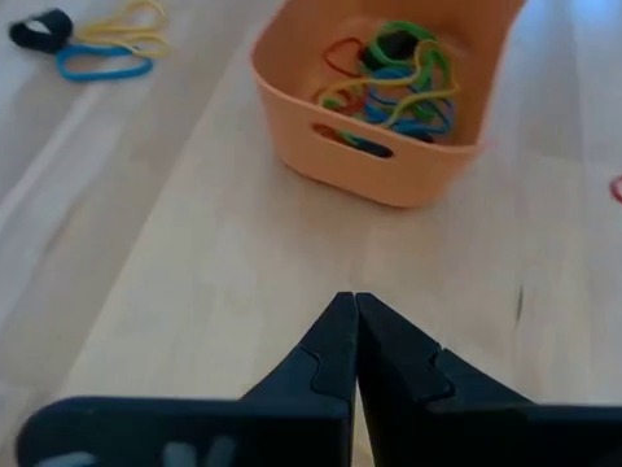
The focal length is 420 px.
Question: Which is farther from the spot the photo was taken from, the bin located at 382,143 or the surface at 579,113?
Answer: surface at 579,113

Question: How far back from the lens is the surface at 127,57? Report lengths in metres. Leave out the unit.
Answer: 0.334

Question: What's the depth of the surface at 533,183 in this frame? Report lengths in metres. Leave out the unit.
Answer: 0.300

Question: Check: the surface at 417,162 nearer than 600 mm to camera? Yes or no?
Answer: yes

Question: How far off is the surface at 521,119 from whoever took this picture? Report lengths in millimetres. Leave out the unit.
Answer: 330

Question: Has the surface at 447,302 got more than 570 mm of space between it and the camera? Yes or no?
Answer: no

